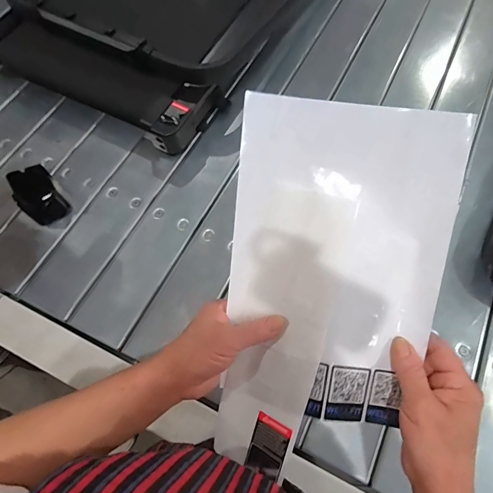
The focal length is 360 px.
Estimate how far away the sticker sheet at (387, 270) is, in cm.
29.2
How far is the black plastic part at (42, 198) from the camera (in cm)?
60.8
